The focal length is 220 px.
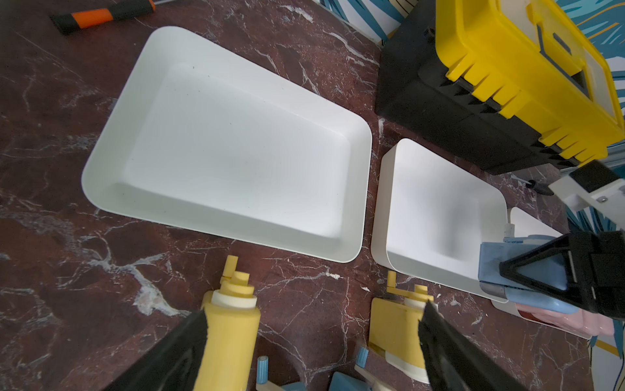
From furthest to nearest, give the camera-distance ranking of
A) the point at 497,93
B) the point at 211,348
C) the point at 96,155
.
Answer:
1. the point at 497,93
2. the point at 96,155
3. the point at 211,348

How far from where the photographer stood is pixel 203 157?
0.816ft

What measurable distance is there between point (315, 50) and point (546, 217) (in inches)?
26.58

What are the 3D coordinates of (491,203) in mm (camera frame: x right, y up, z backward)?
(346, -16, -421)

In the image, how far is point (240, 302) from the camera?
0.166 metres

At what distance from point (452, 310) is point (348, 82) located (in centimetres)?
39.1

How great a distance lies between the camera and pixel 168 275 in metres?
0.216

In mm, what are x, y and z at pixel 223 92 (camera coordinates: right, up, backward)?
(-111, 120, -273)

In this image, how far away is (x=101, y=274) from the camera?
19.6cm

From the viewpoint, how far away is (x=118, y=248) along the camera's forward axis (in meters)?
0.205

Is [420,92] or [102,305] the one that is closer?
[102,305]

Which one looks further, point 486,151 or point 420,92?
point 486,151

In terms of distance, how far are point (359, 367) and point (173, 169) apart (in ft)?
0.978

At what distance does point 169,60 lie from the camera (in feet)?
0.810

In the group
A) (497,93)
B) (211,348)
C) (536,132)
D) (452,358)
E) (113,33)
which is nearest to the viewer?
(452,358)

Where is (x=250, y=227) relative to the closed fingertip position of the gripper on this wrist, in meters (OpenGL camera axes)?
(-0.070, 0.016, -0.154)

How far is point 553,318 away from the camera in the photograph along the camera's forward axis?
34.9cm

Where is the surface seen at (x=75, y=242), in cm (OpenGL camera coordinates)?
(-21.0, -3.9, -19.3)

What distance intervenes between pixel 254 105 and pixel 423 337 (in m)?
0.283

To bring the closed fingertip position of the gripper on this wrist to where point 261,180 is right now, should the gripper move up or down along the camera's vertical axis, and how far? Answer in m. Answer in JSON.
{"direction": "up", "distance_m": 0.067}

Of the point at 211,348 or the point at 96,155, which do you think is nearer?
the point at 211,348

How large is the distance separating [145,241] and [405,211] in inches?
13.66

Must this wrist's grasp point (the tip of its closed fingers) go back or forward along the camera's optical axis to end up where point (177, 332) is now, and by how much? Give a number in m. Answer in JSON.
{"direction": "back", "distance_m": 0.018}

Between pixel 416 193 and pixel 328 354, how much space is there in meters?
0.265

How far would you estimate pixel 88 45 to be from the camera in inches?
8.93

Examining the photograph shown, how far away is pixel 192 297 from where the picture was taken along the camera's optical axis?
22.0cm

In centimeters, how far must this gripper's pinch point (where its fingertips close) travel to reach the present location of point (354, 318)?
22.3
